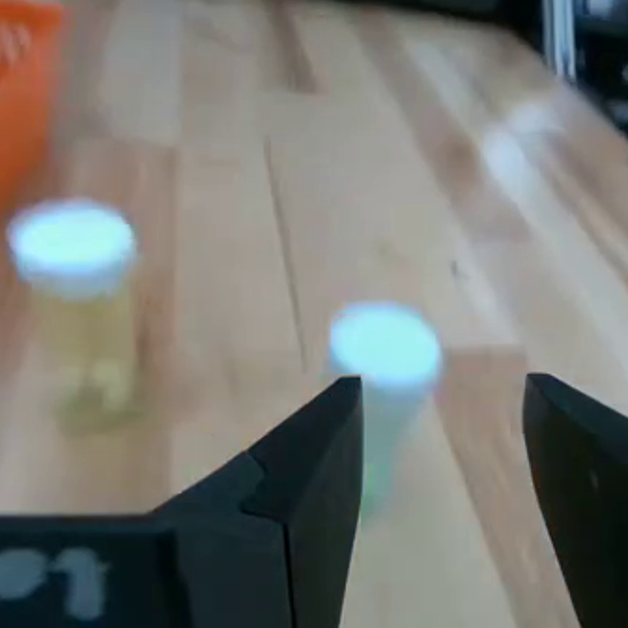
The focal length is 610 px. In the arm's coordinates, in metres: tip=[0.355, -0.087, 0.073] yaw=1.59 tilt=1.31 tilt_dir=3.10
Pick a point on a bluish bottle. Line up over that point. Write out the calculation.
Bluish bottle: at (387, 376)
Going straight down, the gripper lands at: (368, 615)
Error right in the image ~ -0.009 m (measured in the arm's xy plane; from this camera angle, the point appears right of the landing spot)
Error up in the image ~ 0.020 m
Image right, in the arm's axes = (cos(yaw), sin(yaw)) = (cos(1.59), sin(1.59)) = (-0.019, 1.000)
Image up, in the arm's axes = (-sin(yaw), cos(yaw)) = (-1.000, -0.019)
Move = error right * image right + error up * image up = -0.009 * (-0.019, 1.000) + 0.020 * (-1.000, -0.019) = (-0.020, -0.009) m
Target = tip + move = (0.355, -0.087) + (-0.020, -0.009) = (0.335, -0.096) m
Distance to move = sqrt((-0.020)**2 + (-0.009)**2) = 0.022 m
Lined up to begin with (within 0.02 m)? 0.022 >= 0.02, so no
